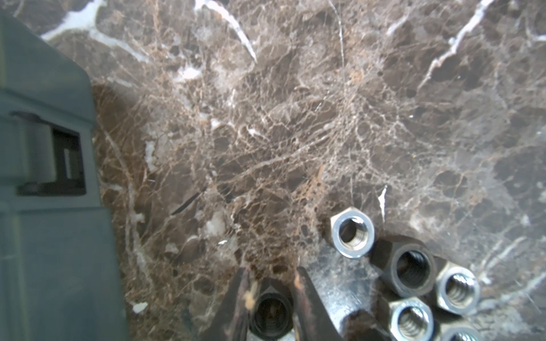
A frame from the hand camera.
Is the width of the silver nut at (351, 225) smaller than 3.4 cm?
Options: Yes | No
Yes
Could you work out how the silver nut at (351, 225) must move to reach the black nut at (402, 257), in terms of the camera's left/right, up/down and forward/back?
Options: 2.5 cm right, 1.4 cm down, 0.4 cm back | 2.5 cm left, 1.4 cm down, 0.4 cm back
2.5 cm right, 1.4 cm down, 0.4 cm back
